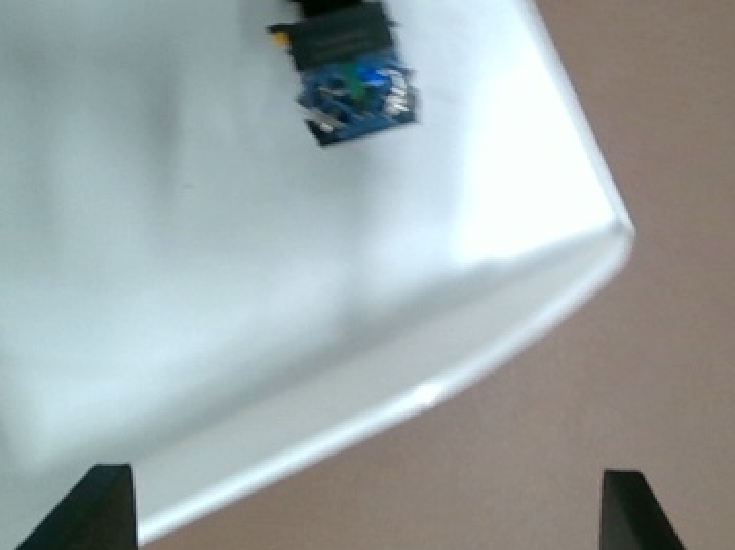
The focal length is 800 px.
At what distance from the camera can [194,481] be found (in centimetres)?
29.7

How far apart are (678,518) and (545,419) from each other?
0.272ft

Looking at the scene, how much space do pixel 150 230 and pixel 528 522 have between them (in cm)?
22.1

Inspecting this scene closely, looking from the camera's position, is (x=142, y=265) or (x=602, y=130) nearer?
(x=142, y=265)

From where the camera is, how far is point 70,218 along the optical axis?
1.014 ft

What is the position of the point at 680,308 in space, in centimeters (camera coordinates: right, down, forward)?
(14.3, 1.5, 35.6)

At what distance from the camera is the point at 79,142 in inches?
11.92

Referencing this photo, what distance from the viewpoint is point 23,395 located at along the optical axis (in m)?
0.33

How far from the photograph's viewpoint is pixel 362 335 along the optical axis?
0.32m

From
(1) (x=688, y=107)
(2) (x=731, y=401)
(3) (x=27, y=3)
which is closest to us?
(3) (x=27, y=3)

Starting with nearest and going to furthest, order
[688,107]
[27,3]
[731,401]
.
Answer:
[27,3]
[688,107]
[731,401]

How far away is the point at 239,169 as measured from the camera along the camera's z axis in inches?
12.02

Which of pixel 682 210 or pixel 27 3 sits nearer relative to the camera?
pixel 27 3

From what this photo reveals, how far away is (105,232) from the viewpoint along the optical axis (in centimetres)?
31.1

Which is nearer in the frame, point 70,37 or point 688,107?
point 70,37

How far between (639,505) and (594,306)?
0.23 metres

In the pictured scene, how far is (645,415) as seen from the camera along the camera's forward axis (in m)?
0.37

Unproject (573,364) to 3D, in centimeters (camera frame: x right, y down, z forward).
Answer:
(9.5, 4.1, 36.5)

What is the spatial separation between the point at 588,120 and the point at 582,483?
171 millimetres

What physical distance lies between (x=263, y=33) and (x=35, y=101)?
0.290 ft

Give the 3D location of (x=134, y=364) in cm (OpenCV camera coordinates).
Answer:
(-9.0, 3.4, 32.2)

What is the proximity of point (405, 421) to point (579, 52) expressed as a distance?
0.606 feet

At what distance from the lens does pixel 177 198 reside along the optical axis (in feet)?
1.01
